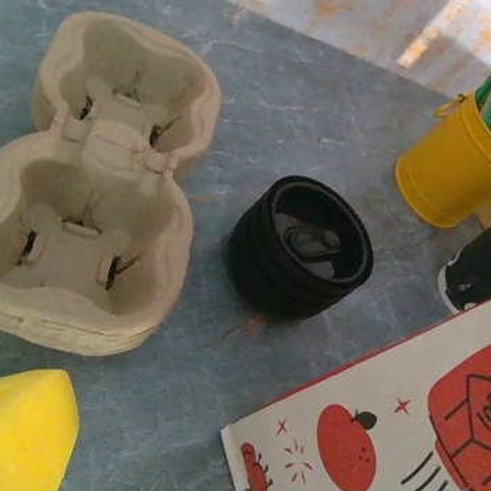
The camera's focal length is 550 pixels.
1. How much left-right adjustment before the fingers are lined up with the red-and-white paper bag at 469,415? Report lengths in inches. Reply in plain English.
The left/right displacement of the red-and-white paper bag at 469,415 relative to the tool tip is 1.9 in right.
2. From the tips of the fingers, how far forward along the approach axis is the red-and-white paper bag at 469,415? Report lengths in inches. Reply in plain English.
Depth-wise, along the approach, the red-and-white paper bag at 469,415 lies in front of the fingers by 2.8 in.
